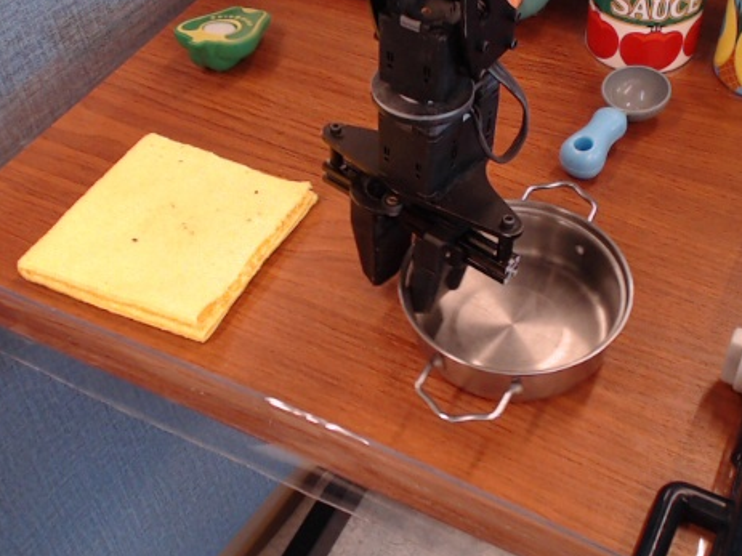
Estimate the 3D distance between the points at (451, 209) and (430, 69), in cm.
6.2
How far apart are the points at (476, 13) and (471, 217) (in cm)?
8.6
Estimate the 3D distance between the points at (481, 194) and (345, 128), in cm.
7.1
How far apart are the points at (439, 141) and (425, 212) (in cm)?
4.7
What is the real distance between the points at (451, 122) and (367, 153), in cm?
5.2
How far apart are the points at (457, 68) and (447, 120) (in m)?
0.02
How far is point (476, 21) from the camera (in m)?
0.34
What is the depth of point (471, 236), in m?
0.41
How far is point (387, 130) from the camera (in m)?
0.39
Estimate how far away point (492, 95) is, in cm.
39.5
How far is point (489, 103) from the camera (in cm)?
39.6
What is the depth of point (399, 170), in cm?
39.4
